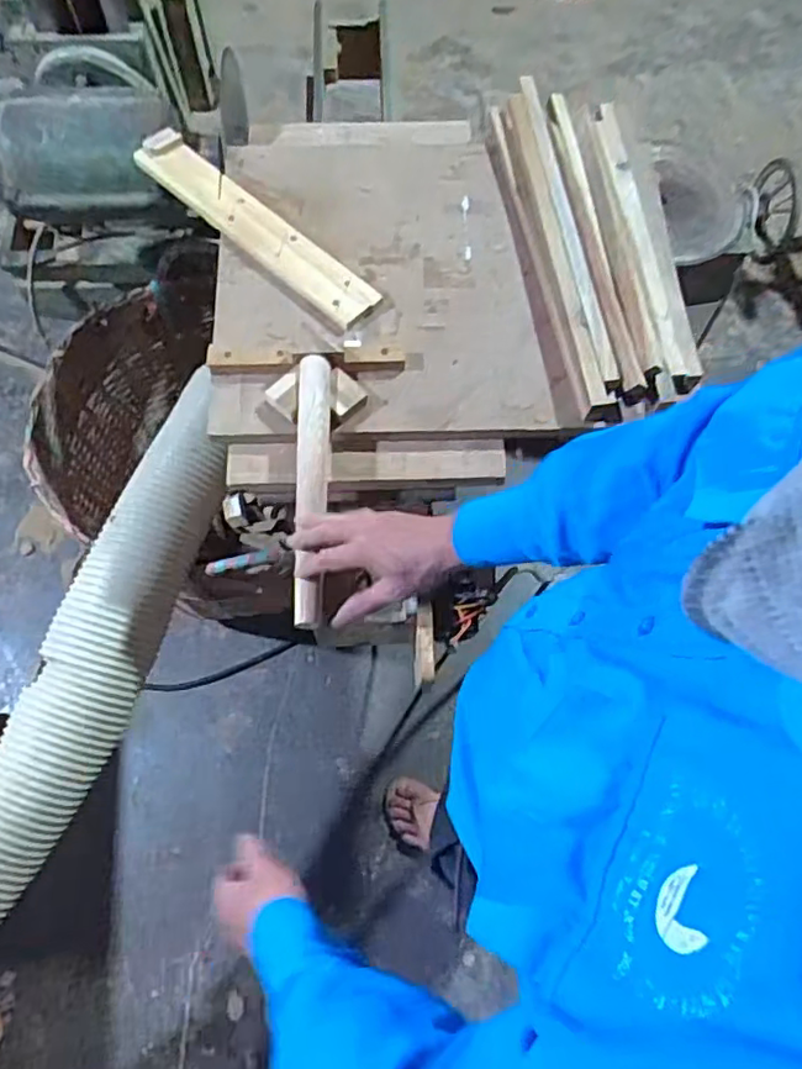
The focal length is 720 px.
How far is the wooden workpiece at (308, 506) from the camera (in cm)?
82.4
